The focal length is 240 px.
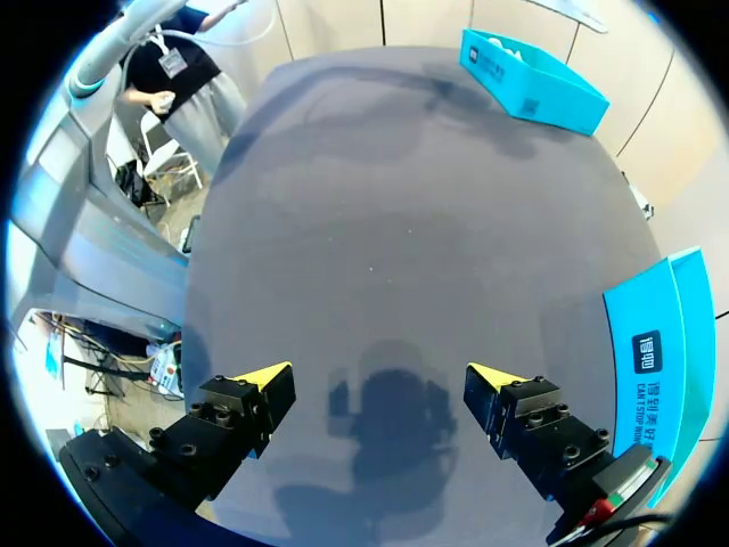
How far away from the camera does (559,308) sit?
0.249 metres

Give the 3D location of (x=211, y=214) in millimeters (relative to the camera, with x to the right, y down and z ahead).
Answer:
(-296, -115, 333)

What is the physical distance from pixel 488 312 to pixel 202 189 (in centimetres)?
207.1

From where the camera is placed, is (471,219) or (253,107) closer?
(471,219)

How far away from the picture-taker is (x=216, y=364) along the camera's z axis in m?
0.251

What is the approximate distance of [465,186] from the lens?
316mm

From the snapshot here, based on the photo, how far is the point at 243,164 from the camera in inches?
14.50

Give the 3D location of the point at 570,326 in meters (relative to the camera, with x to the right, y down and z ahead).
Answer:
(0.251, 0.061, 0.240)

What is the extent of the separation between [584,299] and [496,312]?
0.157 m

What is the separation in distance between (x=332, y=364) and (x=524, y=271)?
260 mm

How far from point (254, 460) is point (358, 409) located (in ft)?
0.536

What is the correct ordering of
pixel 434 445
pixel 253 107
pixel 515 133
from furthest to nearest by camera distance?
pixel 253 107 → pixel 515 133 → pixel 434 445

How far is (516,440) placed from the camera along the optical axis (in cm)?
5.5

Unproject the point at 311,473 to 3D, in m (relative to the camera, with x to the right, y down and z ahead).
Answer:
(-0.080, 0.225, 0.204)

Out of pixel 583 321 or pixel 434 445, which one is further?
pixel 583 321

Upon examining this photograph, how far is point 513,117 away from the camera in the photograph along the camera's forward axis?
382 millimetres

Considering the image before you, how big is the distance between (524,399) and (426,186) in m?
0.311

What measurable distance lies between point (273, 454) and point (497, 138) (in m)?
0.606

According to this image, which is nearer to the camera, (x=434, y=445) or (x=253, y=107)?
(x=434, y=445)

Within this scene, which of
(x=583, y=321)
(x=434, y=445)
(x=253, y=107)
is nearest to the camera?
(x=434, y=445)

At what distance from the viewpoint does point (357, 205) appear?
31.2 centimetres

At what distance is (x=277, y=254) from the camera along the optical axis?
29.6 cm

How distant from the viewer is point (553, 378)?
22.1 cm
